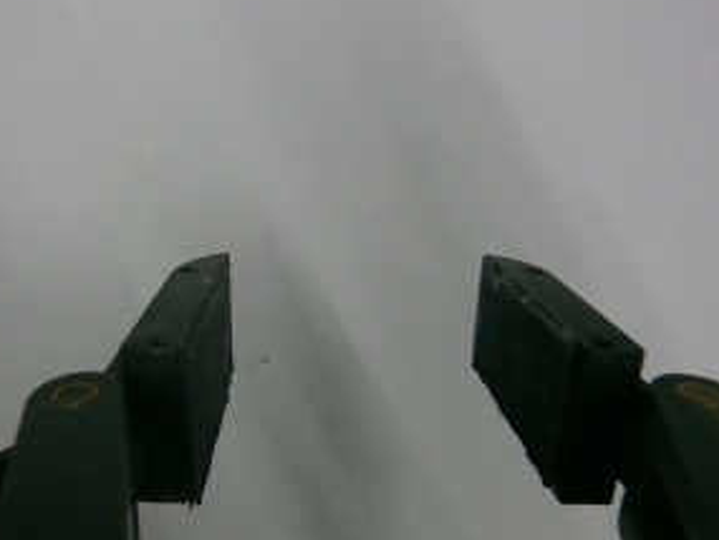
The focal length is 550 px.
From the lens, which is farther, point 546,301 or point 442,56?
point 442,56

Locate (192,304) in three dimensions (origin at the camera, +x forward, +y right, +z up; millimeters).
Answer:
(82, -26, -5)

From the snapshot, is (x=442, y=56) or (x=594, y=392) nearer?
(x=594, y=392)

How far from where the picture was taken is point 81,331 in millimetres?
142

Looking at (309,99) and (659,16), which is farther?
(659,16)

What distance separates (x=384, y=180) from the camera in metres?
0.160

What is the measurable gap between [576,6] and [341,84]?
0.258 feet

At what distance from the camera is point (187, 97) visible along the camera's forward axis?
148mm

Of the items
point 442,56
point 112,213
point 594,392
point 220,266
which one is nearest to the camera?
point 594,392

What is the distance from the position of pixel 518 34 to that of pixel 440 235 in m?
0.066

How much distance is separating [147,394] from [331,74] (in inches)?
4.56

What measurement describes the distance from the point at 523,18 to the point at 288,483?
154mm

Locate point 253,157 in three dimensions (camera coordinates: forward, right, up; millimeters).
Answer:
(152, -30, 32)

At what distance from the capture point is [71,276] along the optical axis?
14.1 cm

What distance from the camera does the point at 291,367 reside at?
0.154 m

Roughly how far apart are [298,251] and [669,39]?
0.135 metres

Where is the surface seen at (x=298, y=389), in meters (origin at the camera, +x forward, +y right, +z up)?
(0.154, -0.017, -0.034)

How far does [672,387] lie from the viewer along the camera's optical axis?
0.072 m

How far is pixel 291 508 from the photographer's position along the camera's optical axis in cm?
15.3

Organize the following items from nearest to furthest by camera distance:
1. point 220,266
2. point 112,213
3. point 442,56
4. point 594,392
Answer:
point 594,392 → point 220,266 → point 112,213 → point 442,56

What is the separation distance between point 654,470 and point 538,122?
126mm

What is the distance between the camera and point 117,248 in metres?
0.144

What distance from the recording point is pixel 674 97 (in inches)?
7.08
